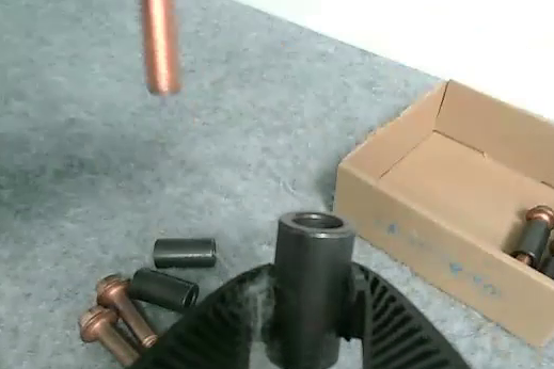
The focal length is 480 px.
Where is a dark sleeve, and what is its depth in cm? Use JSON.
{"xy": [312, 287], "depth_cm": 11.0}
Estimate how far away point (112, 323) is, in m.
0.255
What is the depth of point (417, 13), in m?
0.480
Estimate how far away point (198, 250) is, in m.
0.287
